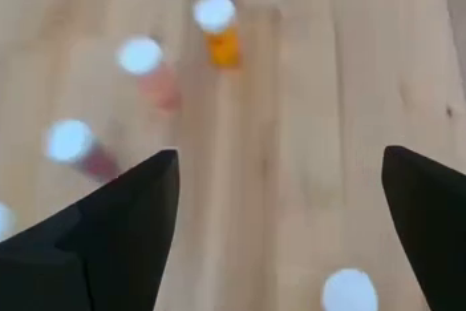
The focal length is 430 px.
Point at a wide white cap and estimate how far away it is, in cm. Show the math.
Pixel: (71, 140)
Edge pixels: (45, 141), (96, 141)
Apparent size = 96 − 45 = 51 px
Actual size ≈ 2.8 cm
Distance from the camera = focal length × actual size / apparent size = 430 × 2.8 / 51 = 23.6 cm
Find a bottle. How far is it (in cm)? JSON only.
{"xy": [213, 7], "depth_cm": 28.2}
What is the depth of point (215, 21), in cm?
27.7
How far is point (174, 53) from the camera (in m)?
0.342
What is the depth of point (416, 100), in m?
0.308
